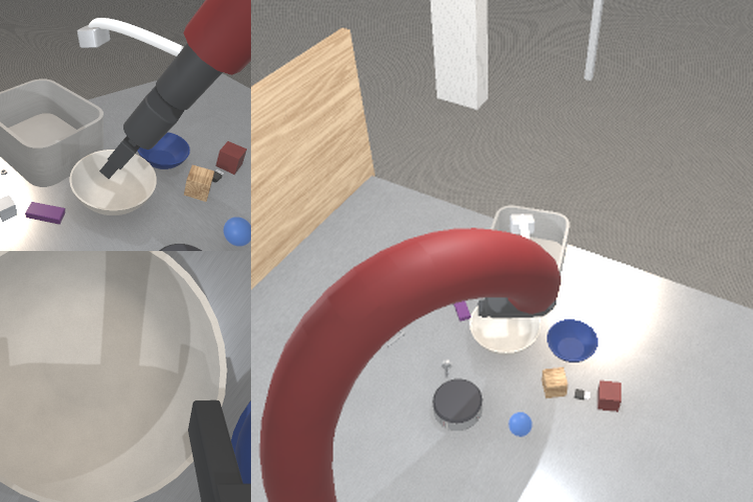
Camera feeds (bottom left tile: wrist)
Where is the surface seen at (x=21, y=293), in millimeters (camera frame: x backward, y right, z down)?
(-220, -53, -42)

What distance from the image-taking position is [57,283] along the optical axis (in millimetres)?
223

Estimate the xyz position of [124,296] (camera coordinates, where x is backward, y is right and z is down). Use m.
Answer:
(-0.227, -0.001, -0.042)

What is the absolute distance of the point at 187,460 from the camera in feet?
0.678

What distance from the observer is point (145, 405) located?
240 mm

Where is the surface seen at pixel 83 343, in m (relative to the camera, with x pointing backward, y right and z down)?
(-0.238, -0.023, -0.018)

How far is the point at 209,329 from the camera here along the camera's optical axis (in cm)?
19.7

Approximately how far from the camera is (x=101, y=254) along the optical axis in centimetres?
20.6

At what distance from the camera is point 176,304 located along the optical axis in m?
0.211

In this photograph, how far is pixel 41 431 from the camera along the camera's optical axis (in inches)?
9.40

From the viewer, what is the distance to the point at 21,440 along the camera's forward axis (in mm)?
231

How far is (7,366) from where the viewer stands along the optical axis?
0.234m
